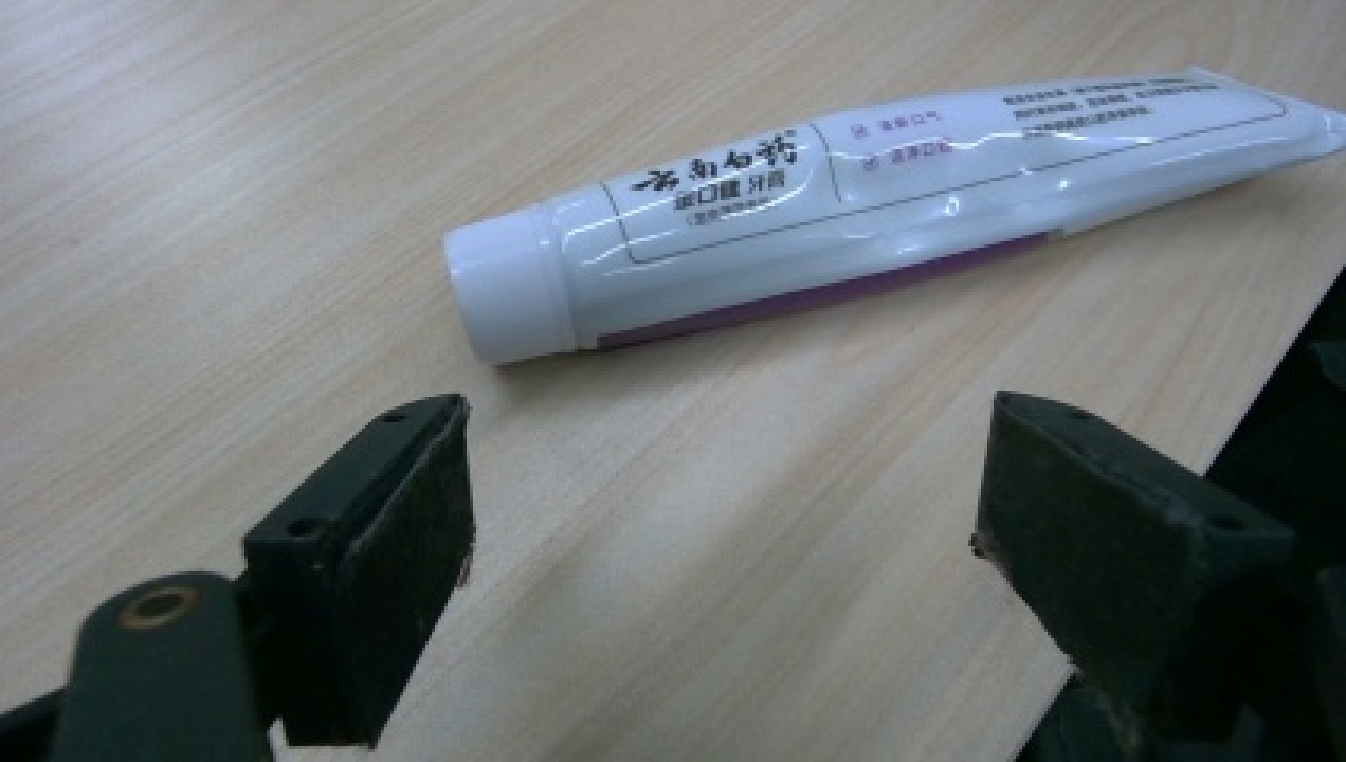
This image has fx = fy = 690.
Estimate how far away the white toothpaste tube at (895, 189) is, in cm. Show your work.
True size ≈ 3.4 cm
Edges: (873, 106), (916, 266)
Apparent size = √((916 - 873)² + (266 - 106)²) = 166 px
Depth = focal length · true size / apparent size = 690 · 3.4 / 166 = 14.1 cm
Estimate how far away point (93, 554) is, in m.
0.123
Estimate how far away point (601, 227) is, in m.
0.125
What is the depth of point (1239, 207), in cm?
16.5
